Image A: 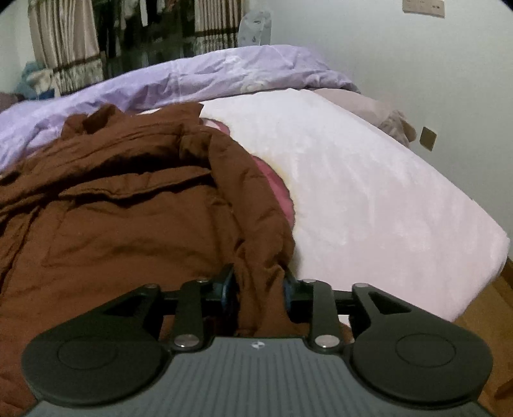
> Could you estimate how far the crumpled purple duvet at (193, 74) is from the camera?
Around 57.3 centimeters
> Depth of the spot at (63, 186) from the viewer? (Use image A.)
Around 21.8 centimeters
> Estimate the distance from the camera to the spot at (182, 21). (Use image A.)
Around 236.2 centimeters
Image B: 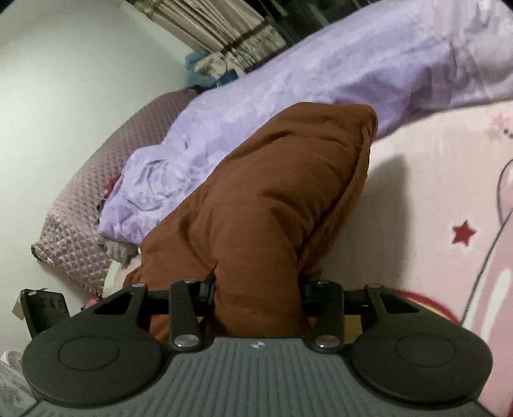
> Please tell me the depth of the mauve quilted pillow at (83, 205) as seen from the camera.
Around 112.2 centimeters
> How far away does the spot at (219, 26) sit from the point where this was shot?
Around 171.0 centimeters
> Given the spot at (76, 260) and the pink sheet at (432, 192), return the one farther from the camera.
The spot at (76, 260)
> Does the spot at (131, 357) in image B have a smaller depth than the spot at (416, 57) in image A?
Yes
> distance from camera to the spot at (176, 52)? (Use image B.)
Around 219.7 centimeters
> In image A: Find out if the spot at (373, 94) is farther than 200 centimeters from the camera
No
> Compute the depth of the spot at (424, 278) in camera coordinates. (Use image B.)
Around 17.3 centimeters
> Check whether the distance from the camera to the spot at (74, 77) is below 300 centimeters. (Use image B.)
Yes
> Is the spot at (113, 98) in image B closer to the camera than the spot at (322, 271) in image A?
No
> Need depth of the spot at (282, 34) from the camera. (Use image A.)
Around 176.5 centimeters
